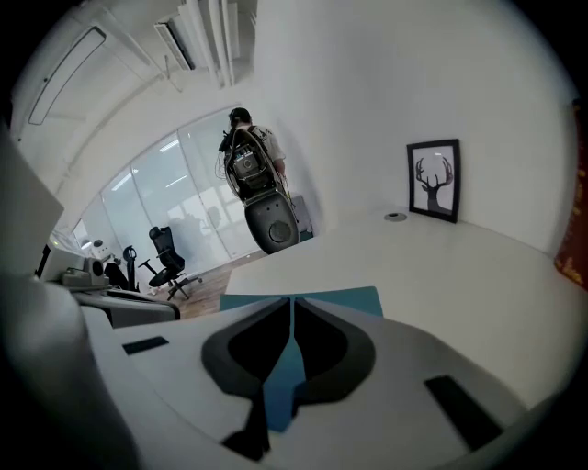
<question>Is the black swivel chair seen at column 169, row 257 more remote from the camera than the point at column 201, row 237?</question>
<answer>nope</answer>
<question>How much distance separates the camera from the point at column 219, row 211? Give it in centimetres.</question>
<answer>Looks like 202.9cm.</answer>
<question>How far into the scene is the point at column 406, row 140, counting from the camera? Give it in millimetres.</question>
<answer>Looks like 296mm.</answer>
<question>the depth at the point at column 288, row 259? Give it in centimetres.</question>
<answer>That's 35.4cm.</answer>
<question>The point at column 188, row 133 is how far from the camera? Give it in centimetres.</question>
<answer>About 156.0cm.</answer>
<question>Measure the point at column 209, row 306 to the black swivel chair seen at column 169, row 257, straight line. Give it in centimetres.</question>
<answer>Close to 88.2cm.</answer>
